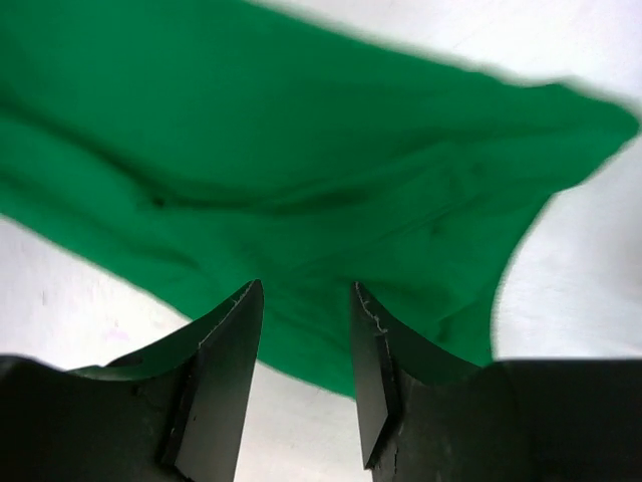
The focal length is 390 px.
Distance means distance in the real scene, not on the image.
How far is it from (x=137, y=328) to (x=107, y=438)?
0.952 feet

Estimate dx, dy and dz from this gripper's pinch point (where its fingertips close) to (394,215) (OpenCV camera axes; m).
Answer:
(0.051, -0.036, 0.089)

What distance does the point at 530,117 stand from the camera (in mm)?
211

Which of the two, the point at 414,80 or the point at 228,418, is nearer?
the point at 228,418

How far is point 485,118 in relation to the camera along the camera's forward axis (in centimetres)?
21.4

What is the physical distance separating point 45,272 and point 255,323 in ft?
0.858

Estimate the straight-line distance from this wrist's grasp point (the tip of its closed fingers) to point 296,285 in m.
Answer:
0.113

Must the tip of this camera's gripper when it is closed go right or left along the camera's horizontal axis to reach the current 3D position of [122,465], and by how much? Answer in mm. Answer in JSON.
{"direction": "left", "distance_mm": 20}

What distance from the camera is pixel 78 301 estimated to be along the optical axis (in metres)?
0.313

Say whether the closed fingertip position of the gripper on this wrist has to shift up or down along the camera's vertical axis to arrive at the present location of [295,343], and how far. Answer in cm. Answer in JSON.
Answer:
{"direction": "down", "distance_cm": 5.1}

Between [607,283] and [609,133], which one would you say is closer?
[609,133]

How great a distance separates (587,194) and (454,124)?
8.6 centimetres

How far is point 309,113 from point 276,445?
0.831ft

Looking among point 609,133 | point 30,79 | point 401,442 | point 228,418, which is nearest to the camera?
point 401,442

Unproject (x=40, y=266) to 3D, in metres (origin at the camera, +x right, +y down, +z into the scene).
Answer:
(-0.224, 0.016, 0.310)

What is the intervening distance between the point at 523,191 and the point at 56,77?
29.9 centimetres

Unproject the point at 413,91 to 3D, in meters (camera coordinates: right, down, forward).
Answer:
(0.052, -0.086, 0.218)

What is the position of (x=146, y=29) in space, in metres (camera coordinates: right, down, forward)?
(-0.105, -0.130, 0.233)

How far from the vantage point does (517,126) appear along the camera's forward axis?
0.697 ft

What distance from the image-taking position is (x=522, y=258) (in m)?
0.237

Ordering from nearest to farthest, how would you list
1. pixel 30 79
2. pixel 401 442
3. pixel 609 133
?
1. pixel 401 442
2. pixel 609 133
3. pixel 30 79

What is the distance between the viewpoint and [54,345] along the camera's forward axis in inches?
13.04

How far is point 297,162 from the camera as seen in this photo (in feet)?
0.777

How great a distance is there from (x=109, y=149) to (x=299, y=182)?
133 millimetres

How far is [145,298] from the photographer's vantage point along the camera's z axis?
0.980 feet

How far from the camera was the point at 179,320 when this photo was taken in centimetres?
29.8

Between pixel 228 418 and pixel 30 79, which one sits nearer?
pixel 228 418
